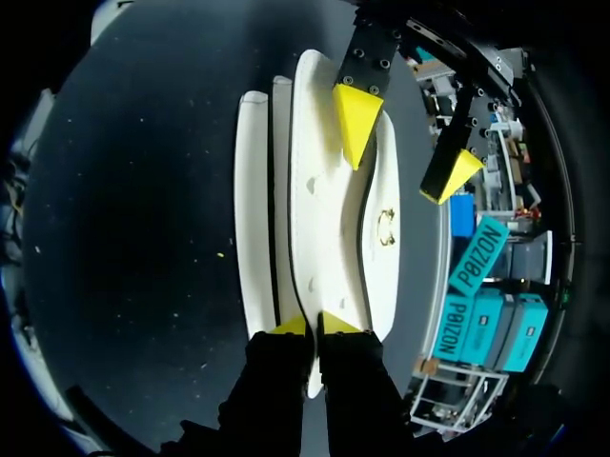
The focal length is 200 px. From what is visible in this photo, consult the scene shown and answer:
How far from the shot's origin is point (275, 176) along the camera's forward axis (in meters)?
0.13

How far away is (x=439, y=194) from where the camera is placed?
9.6 cm

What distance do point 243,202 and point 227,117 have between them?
0.06 m

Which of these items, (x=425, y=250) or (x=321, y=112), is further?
(x=425, y=250)

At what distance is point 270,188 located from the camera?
0.13 metres

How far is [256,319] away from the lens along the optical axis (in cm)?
12.7

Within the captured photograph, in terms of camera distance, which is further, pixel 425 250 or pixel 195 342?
pixel 425 250

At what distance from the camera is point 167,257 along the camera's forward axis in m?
0.09

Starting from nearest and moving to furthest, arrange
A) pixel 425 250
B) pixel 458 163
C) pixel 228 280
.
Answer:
pixel 458 163 → pixel 228 280 → pixel 425 250

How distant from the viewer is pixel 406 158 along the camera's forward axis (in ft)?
1.04

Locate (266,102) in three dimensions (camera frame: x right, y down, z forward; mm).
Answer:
(-37, -101, 124)

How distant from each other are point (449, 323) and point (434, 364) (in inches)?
10.10

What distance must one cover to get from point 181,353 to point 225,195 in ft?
0.33

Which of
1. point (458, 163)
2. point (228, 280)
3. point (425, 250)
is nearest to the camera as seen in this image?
point (458, 163)

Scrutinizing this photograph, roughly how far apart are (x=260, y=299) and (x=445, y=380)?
2952 mm

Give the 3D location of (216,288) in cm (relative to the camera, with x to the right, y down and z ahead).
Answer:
(-5.8, 3.1, 10.8)

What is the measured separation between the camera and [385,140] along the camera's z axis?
0.454 feet

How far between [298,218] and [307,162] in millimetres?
28

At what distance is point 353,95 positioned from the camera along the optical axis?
0.08m

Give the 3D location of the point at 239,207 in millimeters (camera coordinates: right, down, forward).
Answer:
(-46, -18, 117)

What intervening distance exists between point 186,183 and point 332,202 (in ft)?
0.27

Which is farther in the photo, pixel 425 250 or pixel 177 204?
pixel 425 250

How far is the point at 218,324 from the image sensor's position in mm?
107
